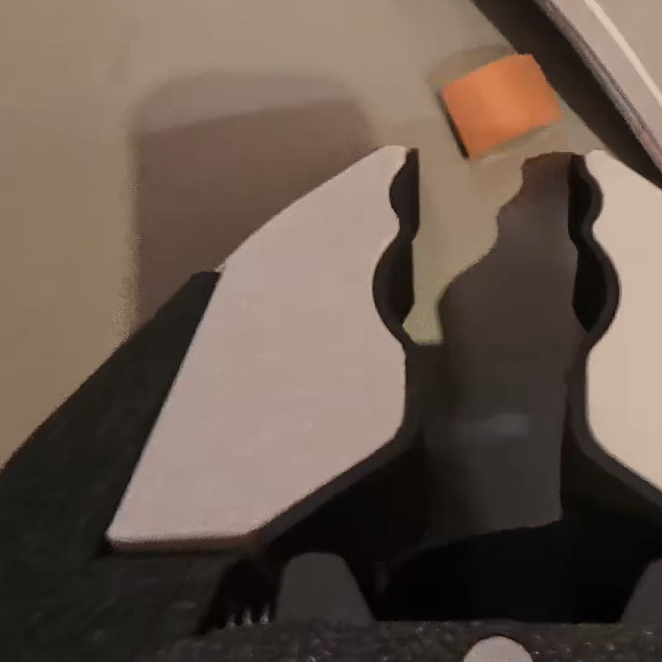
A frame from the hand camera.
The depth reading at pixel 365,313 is nine centimetres.
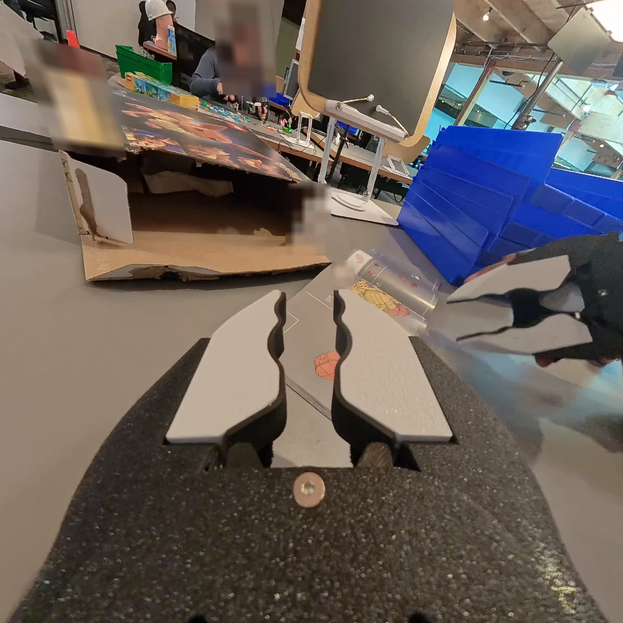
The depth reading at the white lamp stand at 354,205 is fifty-nine centimetres.
